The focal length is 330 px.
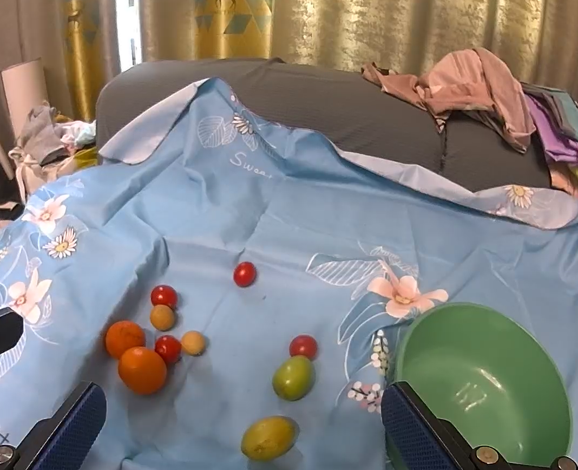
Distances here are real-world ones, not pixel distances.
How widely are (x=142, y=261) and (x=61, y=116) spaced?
681mm

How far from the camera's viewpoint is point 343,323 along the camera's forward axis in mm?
357

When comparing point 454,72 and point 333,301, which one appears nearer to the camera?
point 333,301

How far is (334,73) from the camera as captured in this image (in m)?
0.673

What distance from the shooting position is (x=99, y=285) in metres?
0.357

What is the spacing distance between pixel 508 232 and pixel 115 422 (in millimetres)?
675

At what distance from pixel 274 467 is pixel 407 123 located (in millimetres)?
625

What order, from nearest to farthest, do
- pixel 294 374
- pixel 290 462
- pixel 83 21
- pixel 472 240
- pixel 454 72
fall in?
pixel 290 462, pixel 294 374, pixel 472 240, pixel 454 72, pixel 83 21

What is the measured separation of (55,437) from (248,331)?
291 mm

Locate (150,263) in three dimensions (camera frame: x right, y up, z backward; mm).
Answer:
(-166, -32, -378)

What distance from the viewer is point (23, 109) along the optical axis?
2.753 ft

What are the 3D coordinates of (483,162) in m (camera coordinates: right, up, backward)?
(0.400, 0.161, -0.594)

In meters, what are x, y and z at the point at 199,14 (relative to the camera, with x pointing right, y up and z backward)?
(-0.256, 0.740, -0.900)

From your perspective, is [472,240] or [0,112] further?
[0,112]

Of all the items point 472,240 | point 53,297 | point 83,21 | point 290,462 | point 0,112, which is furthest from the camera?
point 0,112

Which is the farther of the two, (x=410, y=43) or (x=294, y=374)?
(x=410, y=43)

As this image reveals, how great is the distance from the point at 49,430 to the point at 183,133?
64.2 centimetres

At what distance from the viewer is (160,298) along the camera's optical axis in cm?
33.9

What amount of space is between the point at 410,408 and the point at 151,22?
3.780 ft

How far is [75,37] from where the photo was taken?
0.858 metres

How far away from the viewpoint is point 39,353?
269mm

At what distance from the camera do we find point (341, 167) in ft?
2.062

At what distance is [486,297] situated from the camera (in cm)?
42.8
